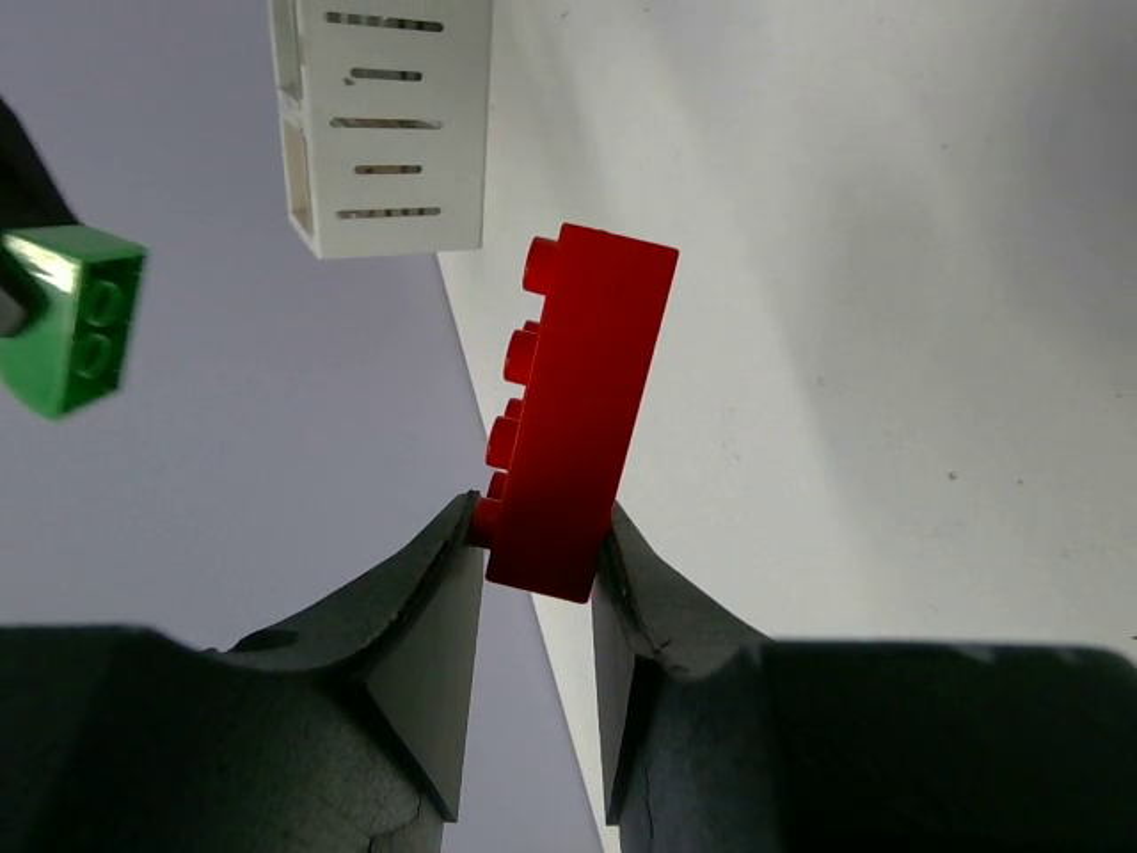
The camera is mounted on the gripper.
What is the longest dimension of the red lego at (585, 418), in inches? I make the red lego at (585, 418) about 2.5 in.
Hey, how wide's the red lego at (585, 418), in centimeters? Something like 2.0 cm.
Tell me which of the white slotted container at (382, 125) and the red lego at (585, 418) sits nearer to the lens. The red lego.
